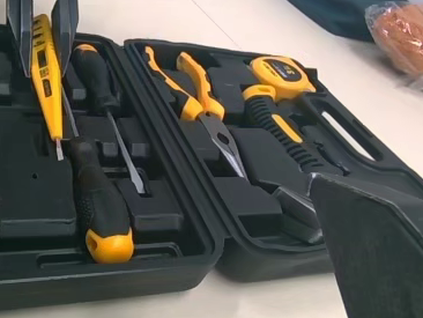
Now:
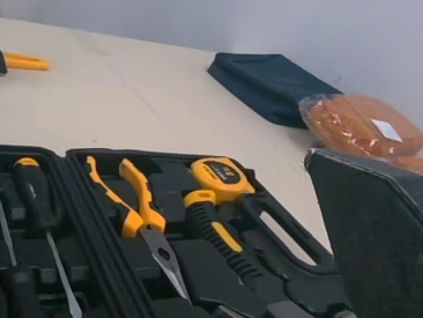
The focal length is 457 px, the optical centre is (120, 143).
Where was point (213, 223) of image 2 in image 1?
[273, 115]
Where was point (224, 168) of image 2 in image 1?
[285, 66]
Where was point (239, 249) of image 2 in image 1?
[299, 140]
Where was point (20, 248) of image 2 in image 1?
[81, 123]
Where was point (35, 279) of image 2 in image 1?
[97, 150]
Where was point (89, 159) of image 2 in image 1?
[147, 49]
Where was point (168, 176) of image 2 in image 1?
[226, 70]
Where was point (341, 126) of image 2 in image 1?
[411, 35]
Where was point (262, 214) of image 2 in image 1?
[323, 112]
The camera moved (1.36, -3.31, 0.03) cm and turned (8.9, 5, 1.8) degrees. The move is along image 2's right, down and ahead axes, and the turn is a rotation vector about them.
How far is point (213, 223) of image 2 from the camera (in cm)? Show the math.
In image 1: (273, 115)
Lens distortion: small
With the camera's turn undone = (273, 115) rotated by (-8.9, -5, -1.8) degrees = (230, 182)
Disparity in y = 182 - 223 = -41 px
Pixels from centre = 182 - 143 = 39 px
Depth = (focal length * move down - pixels from centre * move ahead) / disparity = (457 * (-3.31) - 39 * 0.03) / (-41) = (-1512.67 - 1.17) / (-41) = -1513.84 / (-41) = 36.9 cm
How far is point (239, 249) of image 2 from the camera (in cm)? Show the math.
In image 1: (299, 140)
Lens distortion: small
With the camera's turn undone = (299, 140) rotated by (-8.9, -5, -1.8) degrees = (257, 206)
Disparity in y = 206 - 249 = -43 px
Pixels from centre = 206 - 143 = 63 px
Depth = (focal length * move down - pixels from centre * move ahead) / disparity = (457 * (-3.31) - 63 * 0.03) / (-43) = (-1512.67 - 1.89) / (-43) = -1514.56 / (-43) = 35.2 cm
